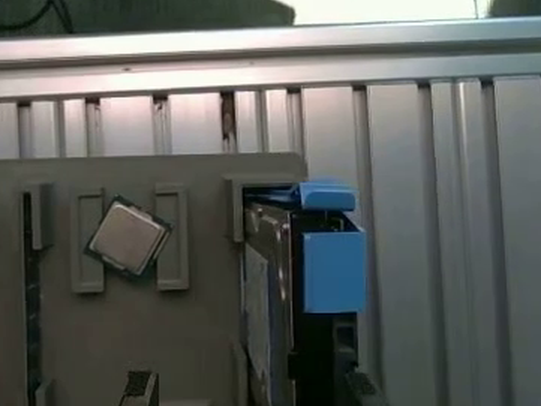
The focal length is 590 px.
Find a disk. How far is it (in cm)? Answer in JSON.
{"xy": [328, 267], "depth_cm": 19.3}
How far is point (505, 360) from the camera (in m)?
0.357
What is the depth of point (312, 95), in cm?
35.7
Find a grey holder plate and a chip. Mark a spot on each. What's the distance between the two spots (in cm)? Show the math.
Grey holder plate: at (131, 330), depth ~ 33.8 cm
Chip: at (128, 238), depth ~ 32.8 cm
Difference across the image ~ 5.3 cm
Depth difference = 33.8 - 32.8 = 1.0 cm
Total distance = sqrt(difference across the image**2 + depth difference**2) = sqrt(5.3**2 + 1.0**2) = 5.4 cm
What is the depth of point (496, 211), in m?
0.360
